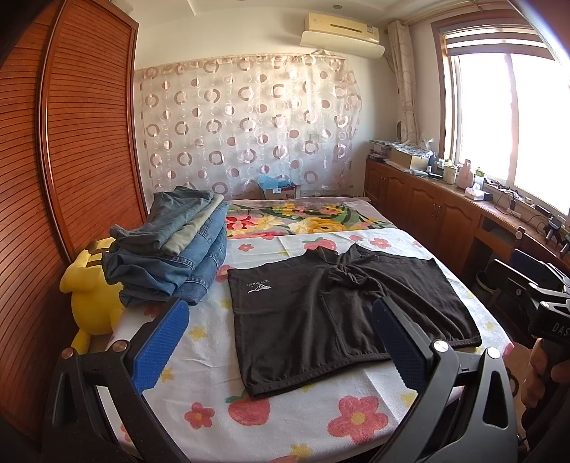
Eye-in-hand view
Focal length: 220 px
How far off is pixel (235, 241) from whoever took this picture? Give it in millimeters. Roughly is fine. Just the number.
536
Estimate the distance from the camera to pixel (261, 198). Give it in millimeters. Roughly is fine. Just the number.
2222
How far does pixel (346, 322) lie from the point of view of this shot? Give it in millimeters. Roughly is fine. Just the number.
301
